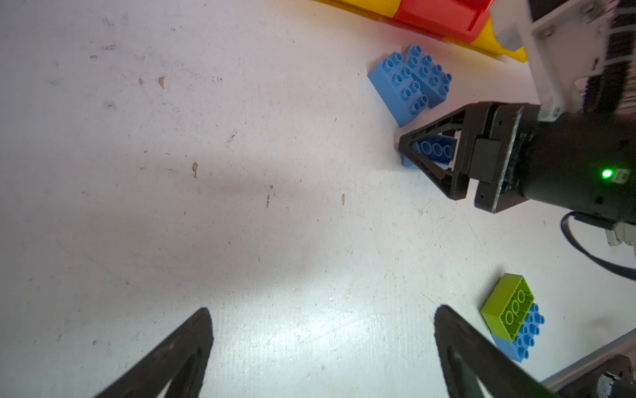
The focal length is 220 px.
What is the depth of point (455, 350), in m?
0.08
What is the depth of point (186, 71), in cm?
16.8
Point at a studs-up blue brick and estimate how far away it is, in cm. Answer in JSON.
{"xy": [396, 86], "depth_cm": 22.5}
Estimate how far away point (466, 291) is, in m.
0.25
